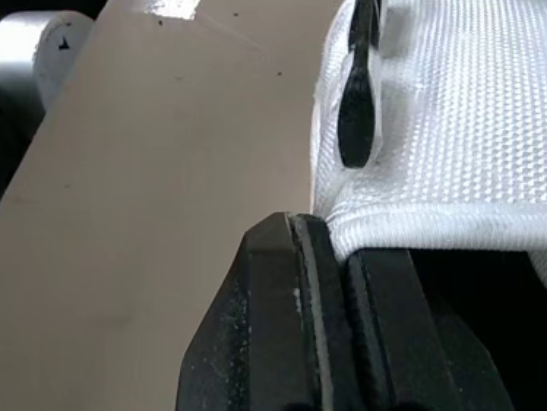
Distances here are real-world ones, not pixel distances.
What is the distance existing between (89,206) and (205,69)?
0.053 metres

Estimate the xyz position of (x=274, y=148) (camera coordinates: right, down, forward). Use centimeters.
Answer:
(0.0, -1.4, 14.7)

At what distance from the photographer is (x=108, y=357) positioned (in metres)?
0.118

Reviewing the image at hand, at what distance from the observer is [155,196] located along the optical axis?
140 mm

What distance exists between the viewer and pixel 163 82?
6.36 inches

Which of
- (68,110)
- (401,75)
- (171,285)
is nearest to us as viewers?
(401,75)

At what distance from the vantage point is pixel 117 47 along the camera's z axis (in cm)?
17.0

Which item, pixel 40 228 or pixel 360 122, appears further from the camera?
pixel 40 228

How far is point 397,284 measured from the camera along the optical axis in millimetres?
66

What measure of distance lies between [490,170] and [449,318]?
0.021m

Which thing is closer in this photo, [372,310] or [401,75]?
[372,310]

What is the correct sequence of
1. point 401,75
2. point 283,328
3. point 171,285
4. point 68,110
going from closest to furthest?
1. point 283,328
2. point 401,75
3. point 171,285
4. point 68,110

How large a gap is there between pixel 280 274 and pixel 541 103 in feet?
0.168

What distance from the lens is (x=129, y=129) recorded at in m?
0.152

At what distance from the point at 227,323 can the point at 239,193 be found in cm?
7.5

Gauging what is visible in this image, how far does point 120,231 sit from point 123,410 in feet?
0.133

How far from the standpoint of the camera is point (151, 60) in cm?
16.7

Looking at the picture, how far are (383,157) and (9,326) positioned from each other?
89 mm

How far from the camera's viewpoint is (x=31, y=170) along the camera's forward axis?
145 millimetres

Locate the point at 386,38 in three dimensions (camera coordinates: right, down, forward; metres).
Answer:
(0.021, -0.031, 0.105)

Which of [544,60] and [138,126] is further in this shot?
[138,126]

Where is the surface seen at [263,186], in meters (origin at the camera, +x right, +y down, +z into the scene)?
(-0.002, -0.005, 0.140)

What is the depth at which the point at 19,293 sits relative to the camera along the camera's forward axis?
0.415 ft
